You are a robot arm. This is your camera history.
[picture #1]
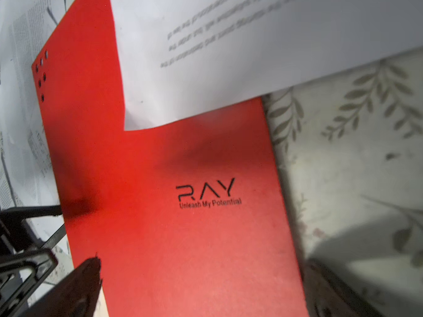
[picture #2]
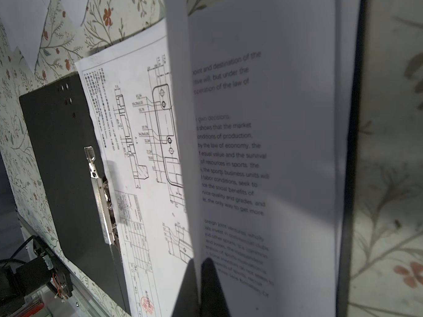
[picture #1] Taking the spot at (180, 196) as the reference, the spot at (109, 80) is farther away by 2.2 cm.
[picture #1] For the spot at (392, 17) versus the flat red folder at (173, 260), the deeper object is the flat red folder at (173, 260).
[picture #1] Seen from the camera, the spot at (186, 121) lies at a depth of 11.7 cm.
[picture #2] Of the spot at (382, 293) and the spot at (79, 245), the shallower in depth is the spot at (382, 293).
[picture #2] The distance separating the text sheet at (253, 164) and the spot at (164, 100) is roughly 7.6 cm.
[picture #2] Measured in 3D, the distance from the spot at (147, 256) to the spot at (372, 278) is 19.1 cm.
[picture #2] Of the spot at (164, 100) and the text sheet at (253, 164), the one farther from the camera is the spot at (164, 100).
